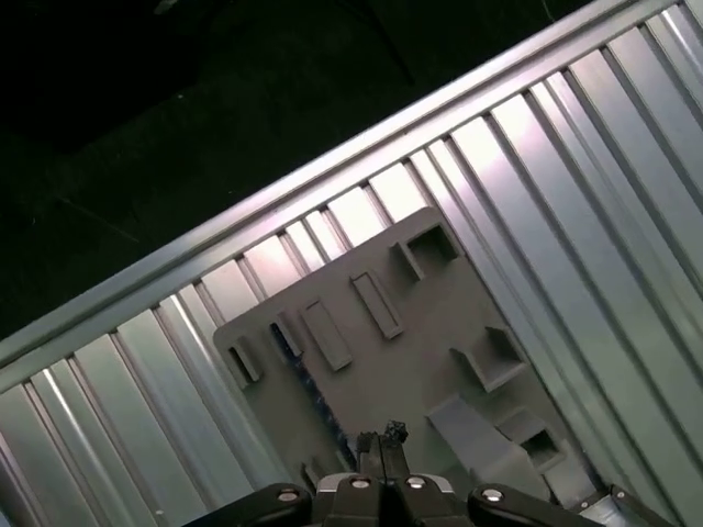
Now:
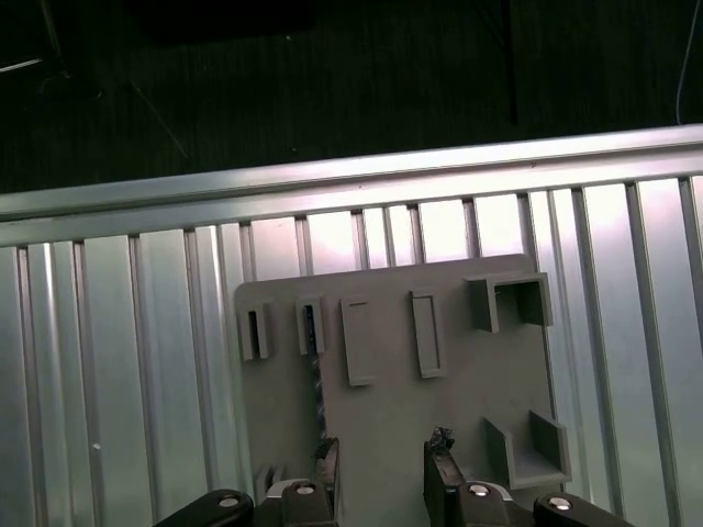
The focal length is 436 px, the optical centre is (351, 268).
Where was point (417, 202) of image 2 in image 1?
[325, 203]
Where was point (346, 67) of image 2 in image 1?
[243, 99]
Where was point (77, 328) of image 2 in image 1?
[100, 425]
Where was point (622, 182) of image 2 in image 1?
[479, 116]
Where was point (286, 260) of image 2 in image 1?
[242, 296]
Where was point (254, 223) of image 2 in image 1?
[204, 278]
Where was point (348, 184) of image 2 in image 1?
[267, 213]
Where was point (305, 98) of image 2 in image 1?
[220, 142]
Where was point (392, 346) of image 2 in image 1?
[355, 325]
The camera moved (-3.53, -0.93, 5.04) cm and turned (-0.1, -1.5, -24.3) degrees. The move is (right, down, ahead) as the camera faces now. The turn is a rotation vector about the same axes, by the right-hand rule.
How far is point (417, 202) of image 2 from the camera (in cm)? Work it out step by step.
In image 1: (325, 203)
Lens distortion: small
With the camera's turn undone = (325, 203) rotated by (0.1, 1.5, 24.3) degrees = (365, 200)
Disparity in x = 365 − 417 = -52 px
Pixels from centre = 365 − 351 = 14 px
Depth = (focal length × move right − pixels from centre × move ahead) / disparity = (436 × (-3.53) − 14 × 5.04) / (-52) = (-1539.08 − 70.56) / (-52) = -1609.64 / (-52) = 31.0 cm
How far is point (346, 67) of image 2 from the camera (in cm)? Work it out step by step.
In image 1: (243, 99)
Lens distortion: small
With the camera's turn undone = (243, 99) rotated by (0.1, 1.5, 24.3) degrees = (333, 72)
Disparity in x = 333 − 346 = -13 px
Pixels from centre = 333 − 351 = -18 px
Depth = (focal length × move right − pixels from centre × move ahead) / disparity = (436 × (-3.53) − (-18) × 5.04) / (-13) = (-1539.08 − (-90.72)) / (-13) = -1448.36 / (-13) = 111.4 cm
